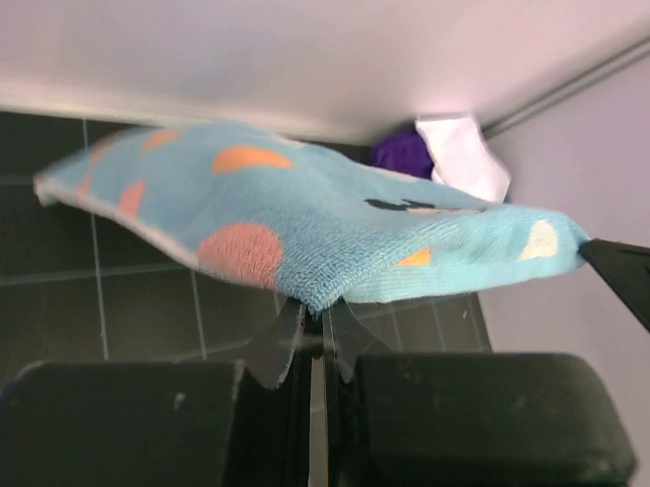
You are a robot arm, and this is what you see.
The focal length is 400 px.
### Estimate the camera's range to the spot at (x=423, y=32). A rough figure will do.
Approximately 49 cm.

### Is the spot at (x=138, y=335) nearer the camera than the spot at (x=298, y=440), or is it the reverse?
The spot at (x=298, y=440), I think.

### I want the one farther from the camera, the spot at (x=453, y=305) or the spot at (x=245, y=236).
My answer is the spot at (x=453, y=305).

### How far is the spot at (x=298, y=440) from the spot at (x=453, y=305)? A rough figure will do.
Close to 74 cm.

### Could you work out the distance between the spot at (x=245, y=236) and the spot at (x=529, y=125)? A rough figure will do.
Roughly 78 cm.

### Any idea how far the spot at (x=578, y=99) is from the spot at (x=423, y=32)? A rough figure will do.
I get 37 cm.

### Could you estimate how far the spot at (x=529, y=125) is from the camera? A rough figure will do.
Estimated at 76 cm.

